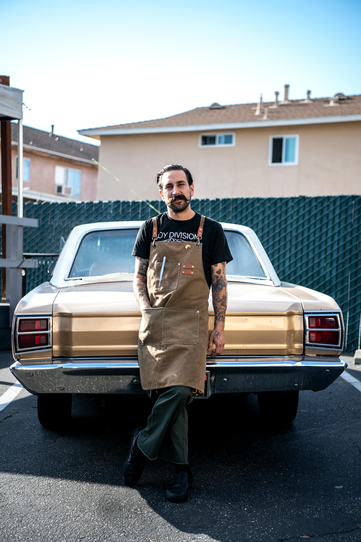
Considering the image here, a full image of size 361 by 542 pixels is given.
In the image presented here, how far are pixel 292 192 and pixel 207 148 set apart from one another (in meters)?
3.74

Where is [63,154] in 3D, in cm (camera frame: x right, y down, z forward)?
(-706, -702, 2991)

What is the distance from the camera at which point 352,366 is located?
6.41m

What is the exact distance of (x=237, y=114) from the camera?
19516 mm

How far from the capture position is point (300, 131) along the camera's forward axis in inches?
707

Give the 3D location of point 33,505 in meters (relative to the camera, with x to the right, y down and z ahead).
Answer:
(-0.79, 1.26, 2.67)

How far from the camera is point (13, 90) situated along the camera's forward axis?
6887 millimetres

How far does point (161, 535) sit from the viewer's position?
238cm

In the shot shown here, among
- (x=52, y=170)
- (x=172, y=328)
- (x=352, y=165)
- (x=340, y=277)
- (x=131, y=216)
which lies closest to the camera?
(x=172, y=328)

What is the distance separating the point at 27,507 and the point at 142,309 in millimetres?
1223

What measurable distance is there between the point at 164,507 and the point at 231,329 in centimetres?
109

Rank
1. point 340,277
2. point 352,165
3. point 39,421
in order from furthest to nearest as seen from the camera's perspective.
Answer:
point 352,165 > point 340,277 > point 39,421

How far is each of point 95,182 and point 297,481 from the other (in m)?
31.3

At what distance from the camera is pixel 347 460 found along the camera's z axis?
3.37 meters

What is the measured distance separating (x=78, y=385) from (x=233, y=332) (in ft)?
3.29

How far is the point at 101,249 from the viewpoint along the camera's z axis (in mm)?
4227

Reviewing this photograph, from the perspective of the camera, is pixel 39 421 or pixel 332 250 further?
pixel 332 250

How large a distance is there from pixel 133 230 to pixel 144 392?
1.72 metres

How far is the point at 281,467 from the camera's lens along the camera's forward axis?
10.6ft

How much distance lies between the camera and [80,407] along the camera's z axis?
4.60m

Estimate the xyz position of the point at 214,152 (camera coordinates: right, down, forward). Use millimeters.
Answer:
(1294, -4505, 18875)

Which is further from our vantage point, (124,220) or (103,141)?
(103,141)

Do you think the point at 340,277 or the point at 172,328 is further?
the point at 340,277
